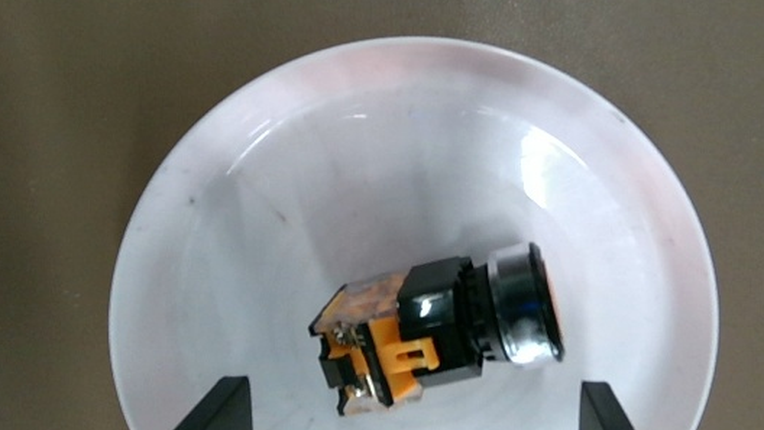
How distant is the switch at (433, 330) from the gripper fingertips? 2.8 cm.
